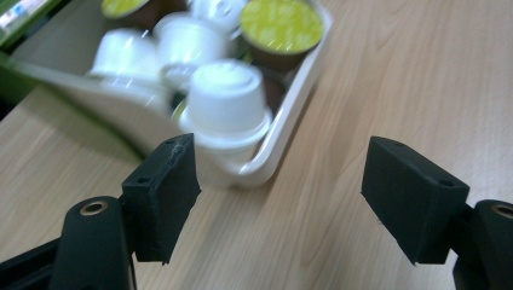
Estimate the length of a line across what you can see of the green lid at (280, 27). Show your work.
Real size ≈ 5.1 cm
Edge pixels: (241, 27), (322, 27)
Apparent size = 322 − 241 = 81 px
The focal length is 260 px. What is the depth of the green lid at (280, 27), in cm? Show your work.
Depth = focal length × real size ÷ apparent size = 260 × 5.1 ÷ 81 = 16.4 cm
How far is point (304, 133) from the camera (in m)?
0.201
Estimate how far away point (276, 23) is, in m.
0.161
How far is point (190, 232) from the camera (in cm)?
18.7
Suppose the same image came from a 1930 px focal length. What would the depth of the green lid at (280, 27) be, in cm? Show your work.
Depth = focal length × real size ÷ apparent size = 1930 × 5.1 ÷ 81 = 121.5 cm
